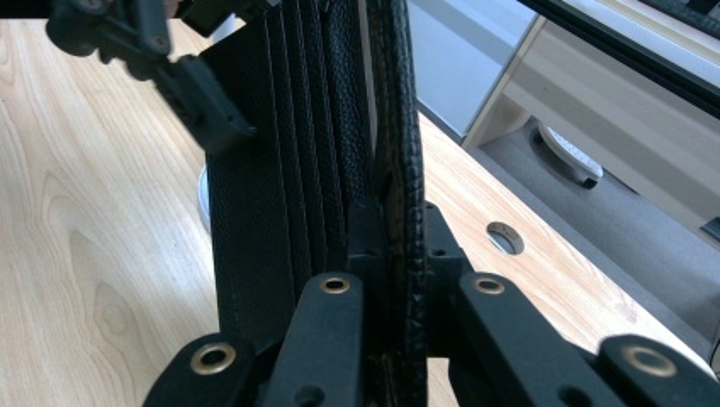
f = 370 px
Judging by eye, pixel (155, 336) is 26.0 cm from the camera.
Straight-line distance, pixel (208, 363) to pixel (508, 221): 45.7 cm.
Of pixel (43, 77) and pixel (343, 192), the camera is closer to pixel (343, 192).
The camera is separated from pixel (208, 363) by 5.8 cm.
In camera coordinates, pixel (415, 385) has a depth of 7.4 cm.
The depth of pixel (508, 221) exceeds that of pixel (151, 68) by 32.3 cm.
The distance from pixel (343, 192) to pixel (155, 336) is 20.9 cm.
The estimated distance from pixel (151, 68) to pixel (43, 77) is 37.9 cm.
